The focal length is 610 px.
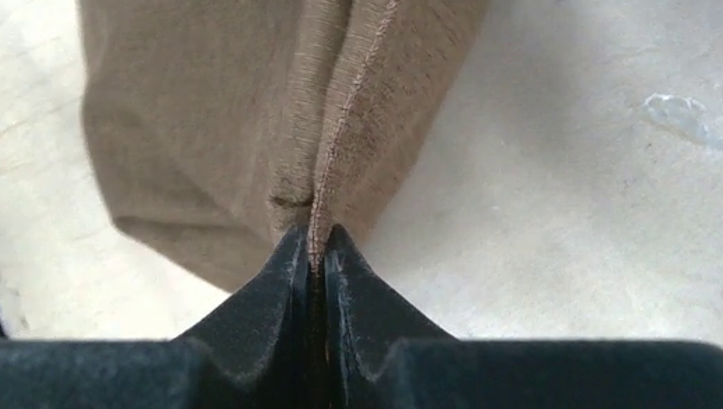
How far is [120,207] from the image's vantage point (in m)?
0.297

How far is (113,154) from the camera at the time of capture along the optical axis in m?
0.297

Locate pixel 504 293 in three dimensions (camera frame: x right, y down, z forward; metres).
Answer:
(0.059, 0.037, 0.259)

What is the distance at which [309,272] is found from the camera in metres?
0.113

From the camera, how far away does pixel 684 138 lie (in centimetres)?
23.1

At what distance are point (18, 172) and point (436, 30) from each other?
0.951ft

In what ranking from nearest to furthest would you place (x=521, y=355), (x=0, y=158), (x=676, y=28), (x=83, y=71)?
(x=521, y=355), (x=676, y=28), (x=83, y=71), (x=0, y=158)

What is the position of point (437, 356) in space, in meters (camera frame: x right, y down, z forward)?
(0.004, 0.008, 0.034)

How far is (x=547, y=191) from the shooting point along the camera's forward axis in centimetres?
25.0

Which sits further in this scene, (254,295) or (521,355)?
(254,295)

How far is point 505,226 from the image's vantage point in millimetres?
257

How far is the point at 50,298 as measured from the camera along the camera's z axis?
0.353 metres

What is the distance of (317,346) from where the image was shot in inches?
4.06

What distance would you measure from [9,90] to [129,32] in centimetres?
12.0

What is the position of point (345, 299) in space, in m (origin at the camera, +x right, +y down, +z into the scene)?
(-0.003, 0.015, 0.095)

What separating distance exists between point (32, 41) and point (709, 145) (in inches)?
13.82

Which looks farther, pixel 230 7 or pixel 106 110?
pixel 106 110

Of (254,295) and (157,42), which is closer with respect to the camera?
(254,295)

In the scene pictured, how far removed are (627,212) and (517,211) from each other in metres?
0.041

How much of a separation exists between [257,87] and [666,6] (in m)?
0.166

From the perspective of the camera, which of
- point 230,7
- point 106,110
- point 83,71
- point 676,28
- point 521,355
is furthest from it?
point 83,71

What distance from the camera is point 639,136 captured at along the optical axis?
23.6cm

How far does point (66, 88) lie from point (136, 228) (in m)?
0.106
